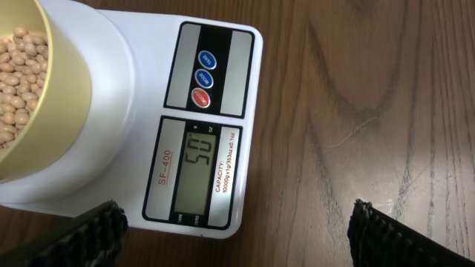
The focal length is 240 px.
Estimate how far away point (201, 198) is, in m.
0.15
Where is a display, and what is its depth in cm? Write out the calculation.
Pixel: (198, 152)
Edges: (188, 213), (202, 133)
Span in pixels = √((202 − 188)² + (213 − 133)²) = 81 px
True span ≈ 5.2 cm
Depth = focal length × true span ÷ span in pixels = 240 × 5.2 ÷ 81 = 15.4 cm
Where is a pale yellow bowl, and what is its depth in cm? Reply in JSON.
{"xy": [50, 133], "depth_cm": 11.5}
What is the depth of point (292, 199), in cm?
16.7
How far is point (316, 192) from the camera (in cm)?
16.7
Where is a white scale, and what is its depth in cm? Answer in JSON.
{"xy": [156, 158], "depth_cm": 15.8}
